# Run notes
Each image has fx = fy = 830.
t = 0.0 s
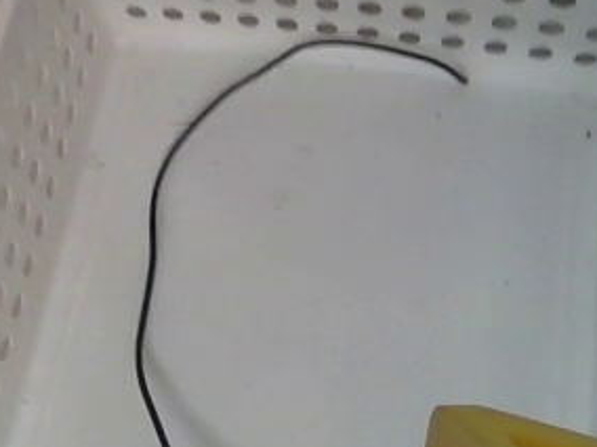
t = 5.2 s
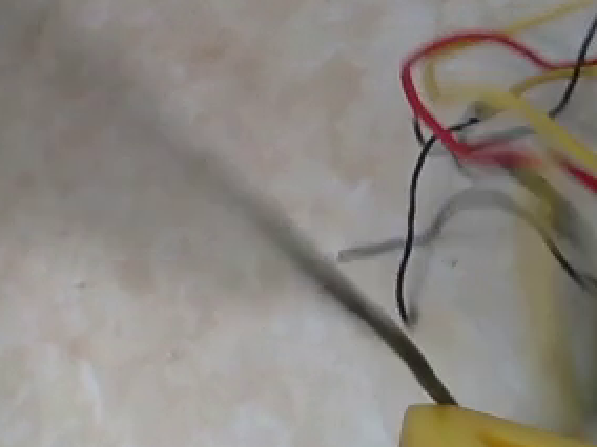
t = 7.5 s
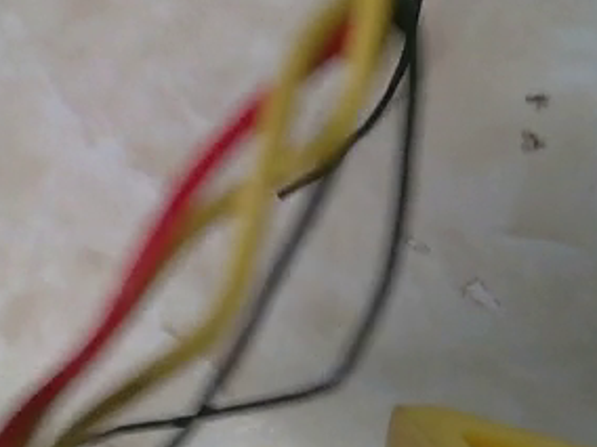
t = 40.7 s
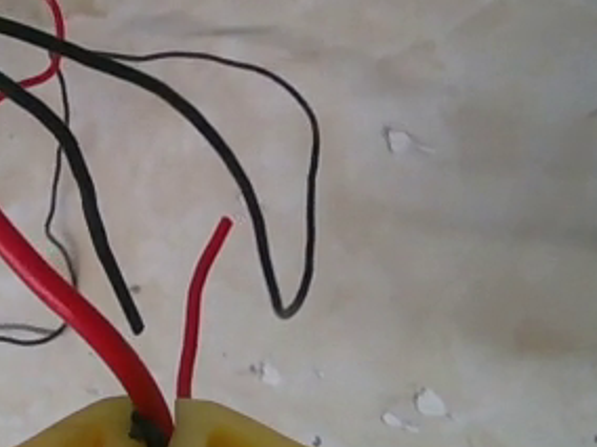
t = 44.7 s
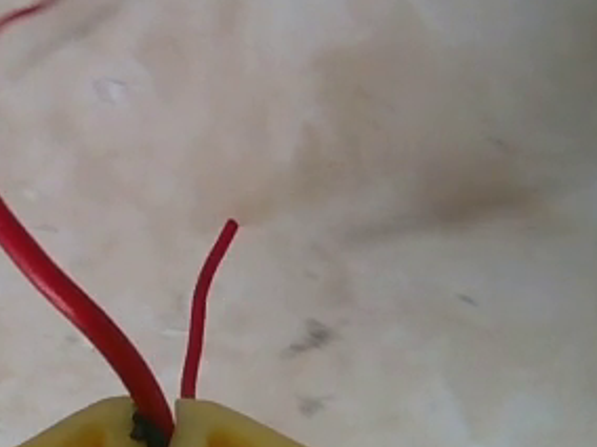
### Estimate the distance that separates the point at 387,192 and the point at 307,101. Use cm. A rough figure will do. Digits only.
3

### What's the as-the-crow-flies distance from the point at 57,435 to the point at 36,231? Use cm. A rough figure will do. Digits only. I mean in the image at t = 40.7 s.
24

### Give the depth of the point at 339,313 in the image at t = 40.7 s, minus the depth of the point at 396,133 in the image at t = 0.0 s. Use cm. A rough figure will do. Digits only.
-7

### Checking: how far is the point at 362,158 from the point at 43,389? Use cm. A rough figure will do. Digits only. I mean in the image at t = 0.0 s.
14

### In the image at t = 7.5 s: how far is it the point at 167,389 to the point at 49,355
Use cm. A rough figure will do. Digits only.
4

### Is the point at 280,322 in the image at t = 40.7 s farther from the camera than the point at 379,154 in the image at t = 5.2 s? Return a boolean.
False

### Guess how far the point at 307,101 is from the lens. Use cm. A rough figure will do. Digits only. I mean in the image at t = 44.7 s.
21

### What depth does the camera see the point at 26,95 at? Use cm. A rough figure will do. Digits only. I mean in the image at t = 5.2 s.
45

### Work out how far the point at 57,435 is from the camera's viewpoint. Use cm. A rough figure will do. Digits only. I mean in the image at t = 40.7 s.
8

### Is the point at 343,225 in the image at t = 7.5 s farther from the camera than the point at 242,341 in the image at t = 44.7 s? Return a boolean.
False

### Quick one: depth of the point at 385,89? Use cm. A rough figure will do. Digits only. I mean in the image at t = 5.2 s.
31

